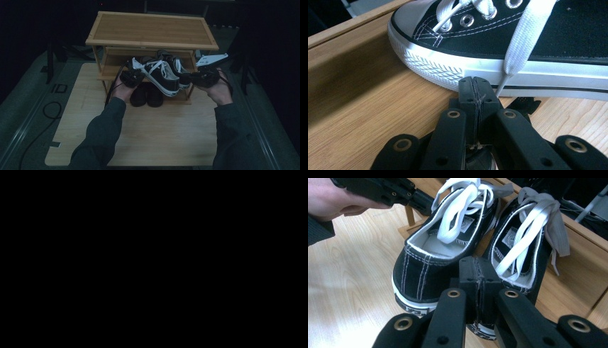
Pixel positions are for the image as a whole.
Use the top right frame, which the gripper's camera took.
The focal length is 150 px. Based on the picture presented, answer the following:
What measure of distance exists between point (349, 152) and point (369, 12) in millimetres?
191

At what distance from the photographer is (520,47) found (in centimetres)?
9.7

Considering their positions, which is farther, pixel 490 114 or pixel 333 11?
pixel 333 11

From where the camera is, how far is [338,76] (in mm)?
154

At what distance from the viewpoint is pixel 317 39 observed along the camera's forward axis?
0.621ft

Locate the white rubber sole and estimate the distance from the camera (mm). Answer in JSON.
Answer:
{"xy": [478, 67], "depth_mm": 98}

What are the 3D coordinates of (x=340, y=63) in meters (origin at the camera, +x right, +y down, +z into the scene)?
(-0.128, -0.024, 0.165)

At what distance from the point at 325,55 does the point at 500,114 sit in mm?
207

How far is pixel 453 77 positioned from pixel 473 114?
0.151 feet

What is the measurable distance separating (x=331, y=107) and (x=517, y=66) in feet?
0.509

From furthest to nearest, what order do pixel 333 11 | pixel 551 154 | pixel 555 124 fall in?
pixel 333 11
pixel 555 124
pixel 551 154

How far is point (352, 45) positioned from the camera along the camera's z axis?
0.182 meters

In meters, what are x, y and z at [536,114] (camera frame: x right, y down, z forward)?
(0.152, 0.058, 0.295)

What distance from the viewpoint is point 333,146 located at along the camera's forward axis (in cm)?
11.1

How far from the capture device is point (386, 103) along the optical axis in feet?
0.425

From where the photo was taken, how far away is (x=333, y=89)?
144 millimetres

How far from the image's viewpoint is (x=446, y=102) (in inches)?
4.85

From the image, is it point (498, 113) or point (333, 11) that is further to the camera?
point (333, 11)
